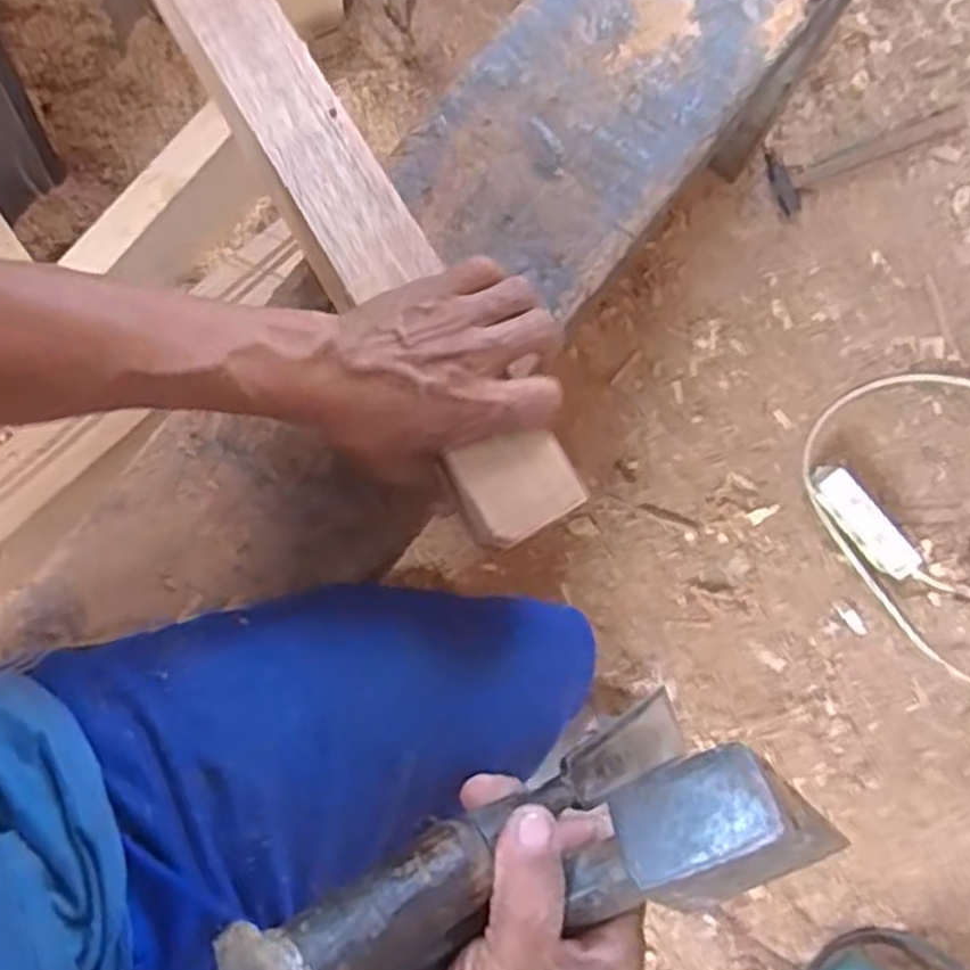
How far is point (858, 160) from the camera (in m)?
1.273
